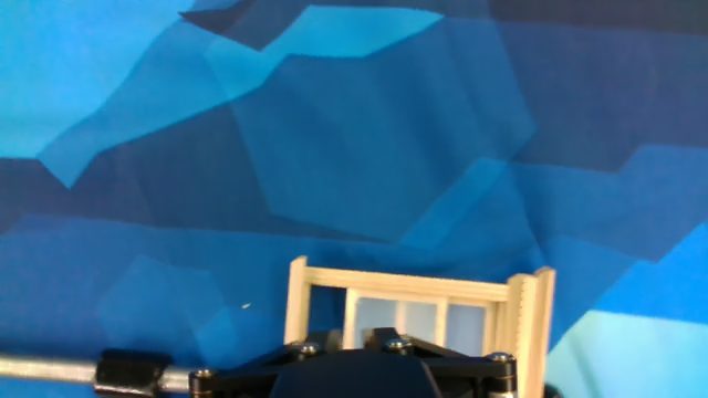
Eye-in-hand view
How far back from the lens is pixel (63, 218)?
About 30.9 centimetres
How far back from the lens is pixel (531, 252)?
About 29.9 centimetres
How far back from the lens is pixel (80, 196)?
About 30.7 centimetres
How far back from the lens is pixel (25, 116)?
About 30.4 centimetres
